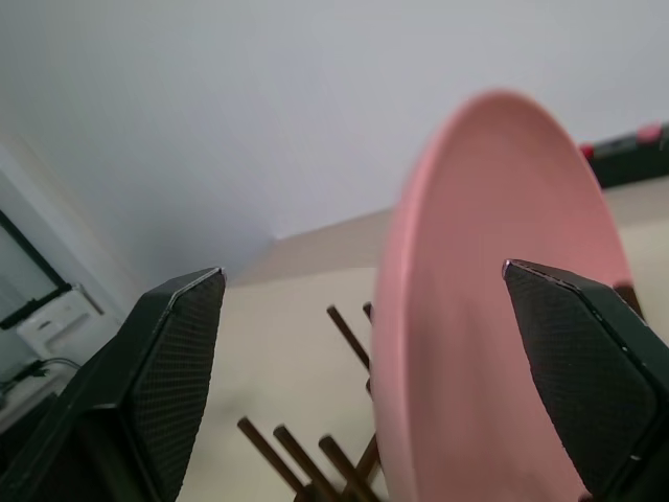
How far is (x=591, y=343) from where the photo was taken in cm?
7.0

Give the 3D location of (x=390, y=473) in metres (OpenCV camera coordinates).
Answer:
(0.013, 0.048, 0.090)

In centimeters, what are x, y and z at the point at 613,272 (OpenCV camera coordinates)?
(13.7, 1.0, 19.7)

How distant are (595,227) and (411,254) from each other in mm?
146

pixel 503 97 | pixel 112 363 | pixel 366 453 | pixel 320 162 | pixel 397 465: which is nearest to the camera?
pixel 112 363

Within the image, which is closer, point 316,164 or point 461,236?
point 461,236

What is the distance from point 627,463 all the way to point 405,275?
50 millimetres

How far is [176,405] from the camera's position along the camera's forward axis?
0.232 ft

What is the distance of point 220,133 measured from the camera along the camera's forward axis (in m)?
0.880

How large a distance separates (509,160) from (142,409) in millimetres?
153

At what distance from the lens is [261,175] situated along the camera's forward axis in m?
0.894

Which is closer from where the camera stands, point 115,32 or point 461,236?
point 461,236

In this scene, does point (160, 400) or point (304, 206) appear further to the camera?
point (304, 206)

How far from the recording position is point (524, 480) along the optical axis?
94mm

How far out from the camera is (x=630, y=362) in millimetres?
62

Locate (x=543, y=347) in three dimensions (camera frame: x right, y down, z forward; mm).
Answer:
(45, 20, 86)

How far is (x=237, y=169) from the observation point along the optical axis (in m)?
0.921

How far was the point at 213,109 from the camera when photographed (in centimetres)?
84.8

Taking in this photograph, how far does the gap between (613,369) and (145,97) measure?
1047mm

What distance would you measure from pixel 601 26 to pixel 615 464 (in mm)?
570

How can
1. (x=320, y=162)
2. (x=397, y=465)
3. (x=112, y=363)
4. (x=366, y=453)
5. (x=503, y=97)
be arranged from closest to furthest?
(x=112, y=363), (x=397, y=465), (x=503, y=97), (x=366, y=453), (x=320, y=162)

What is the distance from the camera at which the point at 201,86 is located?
2.719ft

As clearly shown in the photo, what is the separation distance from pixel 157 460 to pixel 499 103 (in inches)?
5.82
